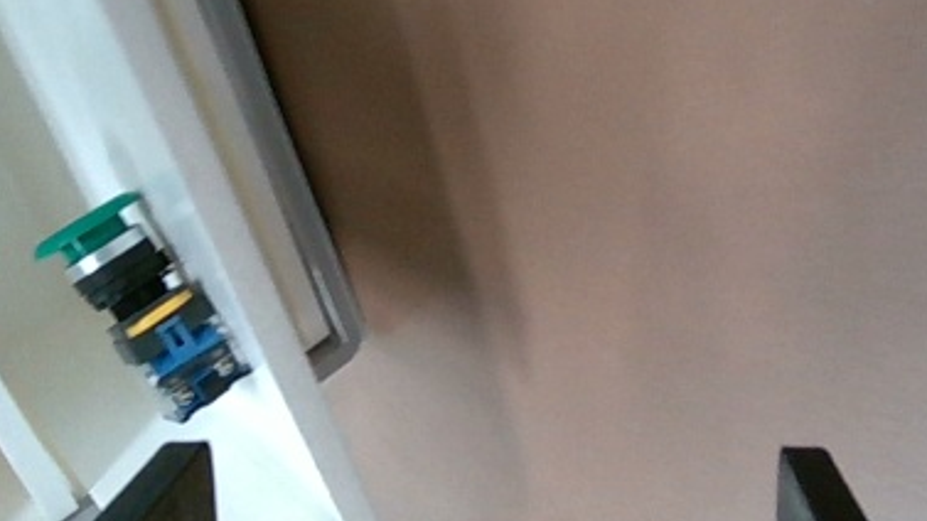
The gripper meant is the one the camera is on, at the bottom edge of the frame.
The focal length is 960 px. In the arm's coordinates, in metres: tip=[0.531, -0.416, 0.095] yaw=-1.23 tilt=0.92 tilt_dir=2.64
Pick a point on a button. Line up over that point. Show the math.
Button: pixel (131, 276)
Going straight down, the gripper lands at: (814, 215)
Offset right in the picture ≈ -0.195 m
Offset up in the picture ≈ -0.084 m
Picture right, in the arm's axes = (cos(yaw), sin(yaw)) = (cos(-1.23), sin(-1.23)) = (0.334, -0.942)
Picture up, in the arm's axes = (-sin(yaw), cos(yaw)) = (0.942, 0.334)
Move = offset right × picture right + offset up × picture up = -0.195 × (0.334, -0.942) + (-0.084) × (0.942, 0.334) = (-0.144, 0.156) m
Target = tip + move = (0.531, -0.416) + (-0.144, 0.156) = (0.387, -0.260) m
Distance to move = √((-0.144)² + 0.156²) = 0.212 m
Already lined up (within 0.02 m)? 0.212 ≥ 0.02, so no
